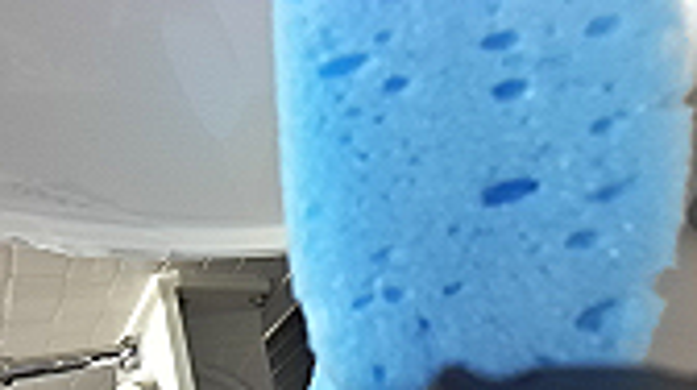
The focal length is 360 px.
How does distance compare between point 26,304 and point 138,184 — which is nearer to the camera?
point 138,184

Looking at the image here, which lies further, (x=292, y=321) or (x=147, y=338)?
(x=292, y=321)

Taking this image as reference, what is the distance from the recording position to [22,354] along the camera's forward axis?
2.541ft

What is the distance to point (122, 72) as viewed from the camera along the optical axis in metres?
0.18

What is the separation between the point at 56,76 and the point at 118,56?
0.03 metres

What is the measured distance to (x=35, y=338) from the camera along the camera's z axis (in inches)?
29.49

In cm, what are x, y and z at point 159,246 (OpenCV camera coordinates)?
(-11.0, 3.0, 22.2)

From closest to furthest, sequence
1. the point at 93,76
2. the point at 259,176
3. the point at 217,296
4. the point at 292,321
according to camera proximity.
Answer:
1. the point at 93,76
2. the point at 259,176
3. the point at 217,296
4. the point at 292,321

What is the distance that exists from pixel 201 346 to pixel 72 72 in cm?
81.3

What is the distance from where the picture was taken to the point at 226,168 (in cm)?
22.3

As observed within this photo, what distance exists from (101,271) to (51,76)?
2.081 feet

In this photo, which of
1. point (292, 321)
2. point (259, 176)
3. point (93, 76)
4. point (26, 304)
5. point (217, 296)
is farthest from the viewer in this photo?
point (292, 321)

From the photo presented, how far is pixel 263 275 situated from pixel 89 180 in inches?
30.60

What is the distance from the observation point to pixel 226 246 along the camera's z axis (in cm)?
23.6

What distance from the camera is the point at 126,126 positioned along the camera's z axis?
0.638 ft

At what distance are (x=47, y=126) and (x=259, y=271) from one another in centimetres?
77.9

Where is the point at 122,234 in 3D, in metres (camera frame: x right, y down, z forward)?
(-0.127, 0.021, 0.212)

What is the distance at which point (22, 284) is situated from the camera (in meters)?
0.63

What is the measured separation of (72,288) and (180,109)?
0.68 meters

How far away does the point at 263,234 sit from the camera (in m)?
0.24

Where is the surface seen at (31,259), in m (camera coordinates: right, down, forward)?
(-0.509, 0.101, 0.595)

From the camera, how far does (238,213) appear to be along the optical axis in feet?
0.78

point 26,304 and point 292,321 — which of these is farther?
point 292,321
